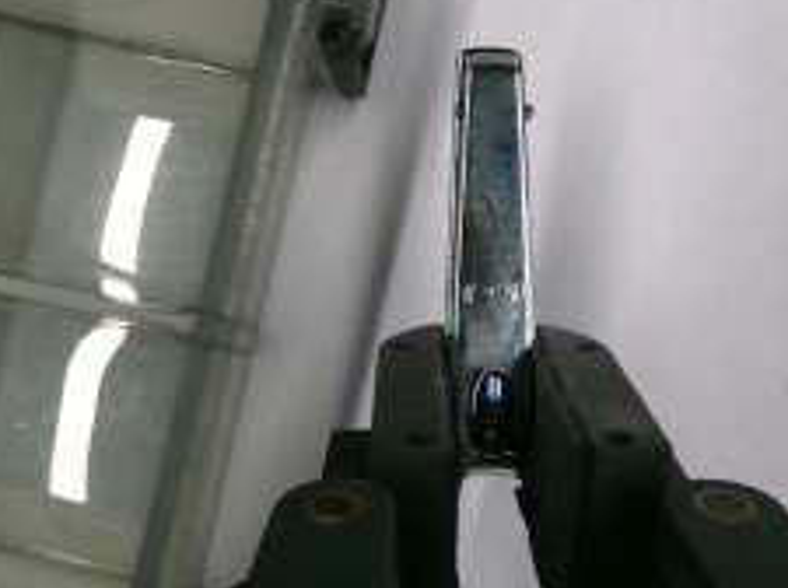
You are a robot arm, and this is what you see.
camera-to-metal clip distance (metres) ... 0.09
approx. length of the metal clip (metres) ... 0.05
